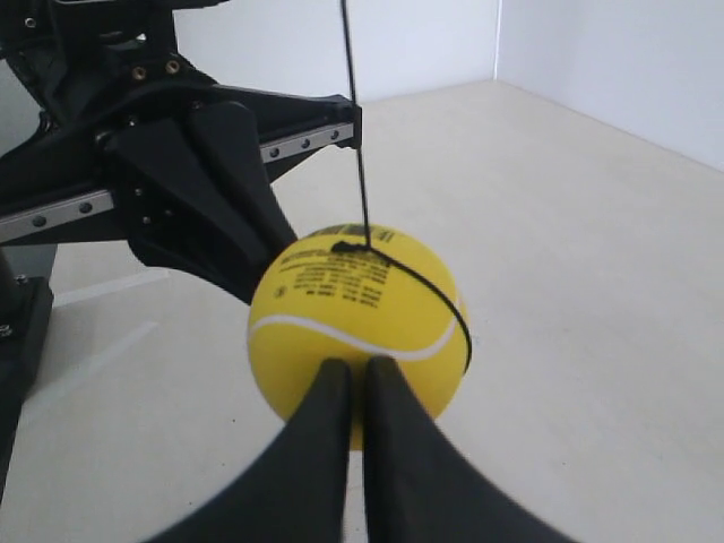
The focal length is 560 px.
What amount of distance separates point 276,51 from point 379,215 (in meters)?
0.384

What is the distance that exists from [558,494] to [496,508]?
272mm

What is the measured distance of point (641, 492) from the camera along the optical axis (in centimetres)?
30.1

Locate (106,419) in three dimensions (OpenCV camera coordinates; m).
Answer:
(-0.165, 0.111, 0.366)

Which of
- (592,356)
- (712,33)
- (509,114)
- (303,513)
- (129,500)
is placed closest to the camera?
(303,513)

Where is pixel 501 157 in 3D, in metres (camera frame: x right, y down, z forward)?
(0.180, -0.116, 0.712)

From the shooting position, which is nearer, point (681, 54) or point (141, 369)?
point (141, 369)

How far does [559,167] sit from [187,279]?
44.9cm

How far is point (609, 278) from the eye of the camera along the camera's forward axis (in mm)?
472

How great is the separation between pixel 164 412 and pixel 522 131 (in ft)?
2.016

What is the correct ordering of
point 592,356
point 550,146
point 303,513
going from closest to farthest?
1. point 303,513
2. point 592,356
3. point 550,146

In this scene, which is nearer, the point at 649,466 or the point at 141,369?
the point at 649,466

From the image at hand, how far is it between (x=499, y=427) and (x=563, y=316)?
5.05 inches

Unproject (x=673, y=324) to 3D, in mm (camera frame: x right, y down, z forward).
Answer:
(232, 56, 418)

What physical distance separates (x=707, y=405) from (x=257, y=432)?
28.1 cm

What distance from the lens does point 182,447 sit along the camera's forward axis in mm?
343

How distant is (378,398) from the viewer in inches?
3.79

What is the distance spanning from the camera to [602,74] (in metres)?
0.756

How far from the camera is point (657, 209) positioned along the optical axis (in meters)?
0.573

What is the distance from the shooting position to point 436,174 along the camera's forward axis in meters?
0.677

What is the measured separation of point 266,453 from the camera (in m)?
0.079

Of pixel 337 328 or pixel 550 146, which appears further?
pixel 550 146

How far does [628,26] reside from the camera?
69.2cm
